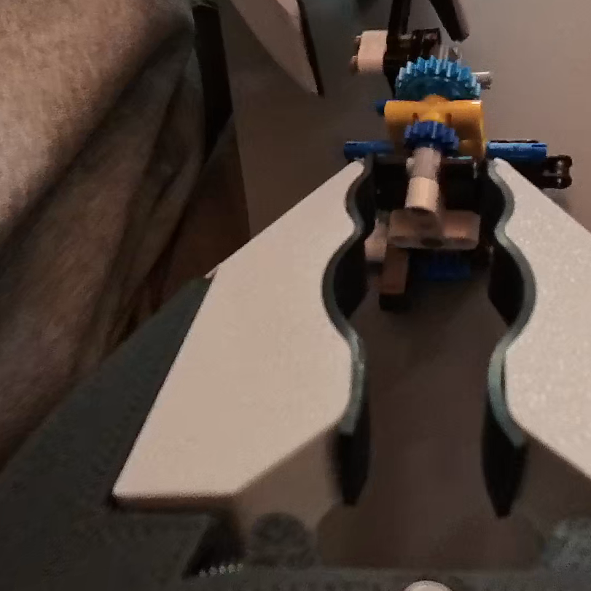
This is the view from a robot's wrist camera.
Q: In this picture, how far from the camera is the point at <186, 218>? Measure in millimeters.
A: 278 millimeters
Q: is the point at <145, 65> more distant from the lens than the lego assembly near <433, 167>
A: yes
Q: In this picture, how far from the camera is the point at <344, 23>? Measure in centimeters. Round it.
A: 23 centimeters
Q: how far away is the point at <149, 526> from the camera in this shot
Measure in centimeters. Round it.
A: 7 centimeters
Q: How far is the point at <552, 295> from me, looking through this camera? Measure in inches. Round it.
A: 3 inches
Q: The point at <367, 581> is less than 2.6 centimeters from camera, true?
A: no
